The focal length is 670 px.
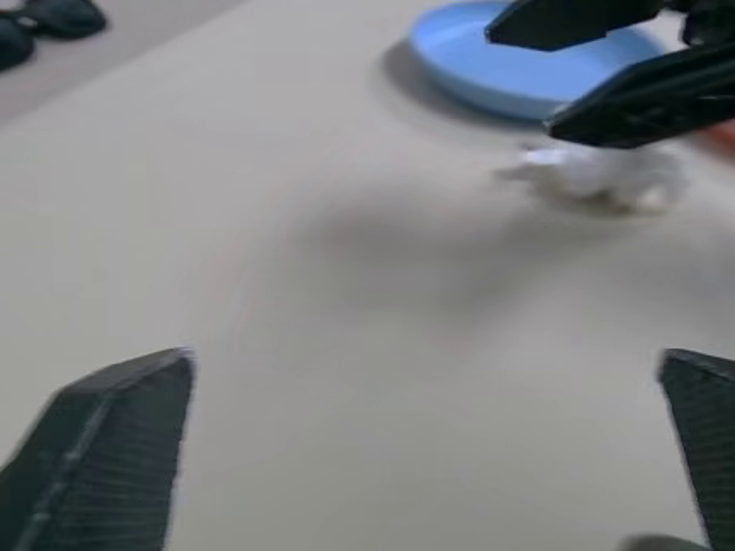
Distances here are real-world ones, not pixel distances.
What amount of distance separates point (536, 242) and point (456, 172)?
2.95 inches

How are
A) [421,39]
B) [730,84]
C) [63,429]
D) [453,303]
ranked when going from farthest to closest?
[421,39]
[453,303]
[730,84]
[63,429]

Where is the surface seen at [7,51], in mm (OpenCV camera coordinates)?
(-263, -163, 493)

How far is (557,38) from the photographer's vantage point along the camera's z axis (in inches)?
11.34

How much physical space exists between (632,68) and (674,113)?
0.020 metres

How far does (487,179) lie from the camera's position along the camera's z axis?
0.391 meters

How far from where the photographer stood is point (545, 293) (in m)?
0.316

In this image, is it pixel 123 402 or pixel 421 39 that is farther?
pixel 421 39

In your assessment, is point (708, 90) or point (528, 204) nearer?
point (708, 90)

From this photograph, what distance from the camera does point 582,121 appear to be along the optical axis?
0.220 metres

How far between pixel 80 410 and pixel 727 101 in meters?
0.213

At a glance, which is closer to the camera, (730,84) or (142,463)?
(142,463)

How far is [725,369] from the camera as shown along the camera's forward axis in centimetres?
8.7

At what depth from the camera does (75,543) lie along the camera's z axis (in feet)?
0.202

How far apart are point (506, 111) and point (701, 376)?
0.367 m

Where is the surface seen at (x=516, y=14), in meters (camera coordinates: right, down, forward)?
(0.062, -0.108, 0.283)

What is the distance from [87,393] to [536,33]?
0.864ft

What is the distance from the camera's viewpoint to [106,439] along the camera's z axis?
6.9 cm

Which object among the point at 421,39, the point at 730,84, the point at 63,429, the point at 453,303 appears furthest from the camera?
the point at 421,39

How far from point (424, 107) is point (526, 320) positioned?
208mm

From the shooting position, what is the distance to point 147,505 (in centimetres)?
7.9

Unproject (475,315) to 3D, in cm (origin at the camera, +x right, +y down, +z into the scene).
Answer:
(4.9, 1.8, 30.3)

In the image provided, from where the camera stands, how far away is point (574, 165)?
0.363 metres
